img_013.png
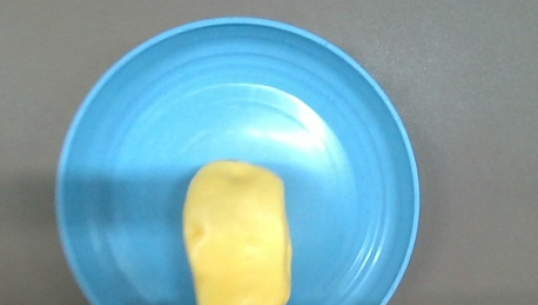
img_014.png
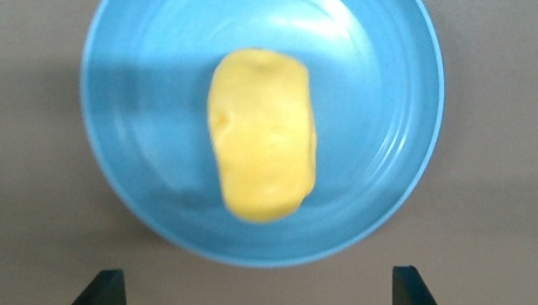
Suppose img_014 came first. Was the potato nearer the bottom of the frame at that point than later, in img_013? no
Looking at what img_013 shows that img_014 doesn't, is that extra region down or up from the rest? up
